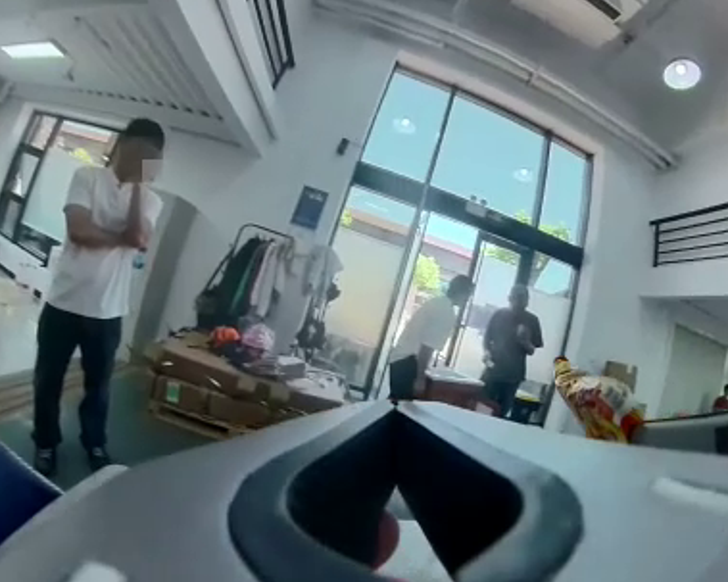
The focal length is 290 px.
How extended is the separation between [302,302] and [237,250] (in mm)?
790

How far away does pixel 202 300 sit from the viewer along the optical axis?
2.512 m

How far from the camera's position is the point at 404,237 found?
3.319m

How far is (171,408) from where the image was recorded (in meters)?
1.608

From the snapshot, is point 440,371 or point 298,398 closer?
point 298,398

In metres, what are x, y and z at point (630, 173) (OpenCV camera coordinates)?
(4.065, -1.720, 3.170)

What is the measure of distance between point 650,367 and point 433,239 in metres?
3.916

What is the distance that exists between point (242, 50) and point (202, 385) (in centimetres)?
226.6

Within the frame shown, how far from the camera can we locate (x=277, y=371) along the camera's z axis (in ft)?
6.305

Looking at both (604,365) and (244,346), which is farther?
(604,365)

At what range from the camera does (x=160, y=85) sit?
7.386ft

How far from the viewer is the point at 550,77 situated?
2.673 m

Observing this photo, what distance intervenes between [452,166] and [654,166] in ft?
12.313

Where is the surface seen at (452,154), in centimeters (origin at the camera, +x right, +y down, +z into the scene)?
(110.9, -172.7, 332.3)

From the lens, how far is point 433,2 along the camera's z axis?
2813mm

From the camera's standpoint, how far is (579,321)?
10.505ft

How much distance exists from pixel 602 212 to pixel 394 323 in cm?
324.1

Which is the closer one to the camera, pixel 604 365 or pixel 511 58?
pixel 511 58

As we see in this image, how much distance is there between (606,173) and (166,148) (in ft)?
18.981

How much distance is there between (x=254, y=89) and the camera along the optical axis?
2074 millimetres

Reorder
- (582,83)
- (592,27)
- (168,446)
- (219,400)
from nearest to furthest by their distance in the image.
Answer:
(168,446)
(219,400)
(592,27)
(582,83)

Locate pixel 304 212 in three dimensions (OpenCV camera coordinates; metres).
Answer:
(-0.630, -0.815, 2.943)

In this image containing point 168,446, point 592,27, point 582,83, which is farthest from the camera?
point 582,83
